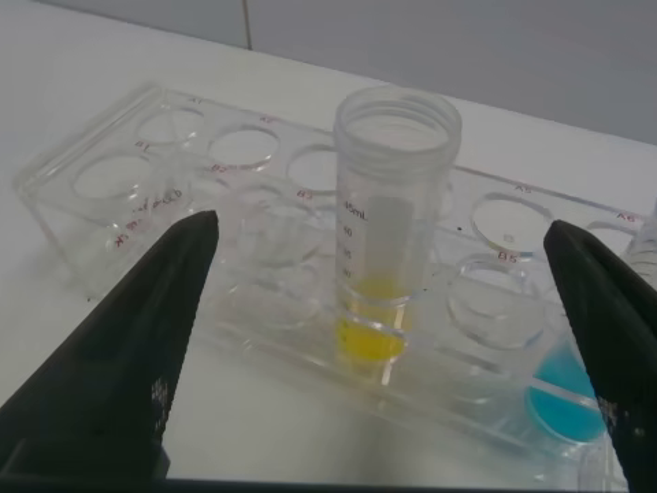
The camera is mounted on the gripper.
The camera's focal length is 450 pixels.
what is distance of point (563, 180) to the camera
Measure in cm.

Approx. 28.0 cm

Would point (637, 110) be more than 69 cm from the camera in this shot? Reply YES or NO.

NO

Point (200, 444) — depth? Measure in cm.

Approx. 17.5 cm

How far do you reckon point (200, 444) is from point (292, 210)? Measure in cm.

Approx. 11.9 cm

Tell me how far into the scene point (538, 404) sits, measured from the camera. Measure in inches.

Approx. 5.8 in

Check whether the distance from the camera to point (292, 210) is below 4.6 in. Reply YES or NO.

NO

